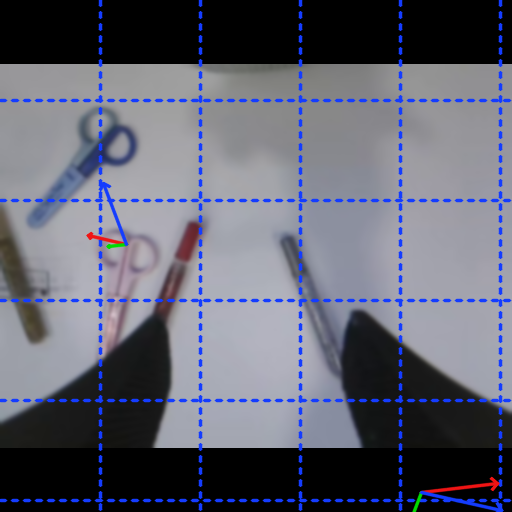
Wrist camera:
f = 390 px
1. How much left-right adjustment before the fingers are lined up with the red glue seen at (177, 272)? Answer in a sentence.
Centering the tool tip on the red glue seen at (177, 272) calls for a sideways translation of 62 mm left.
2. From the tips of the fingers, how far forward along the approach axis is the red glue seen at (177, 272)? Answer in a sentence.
For the fingertips to be even with the red glue seen at (177, 272), the arm must advance 195 mm.
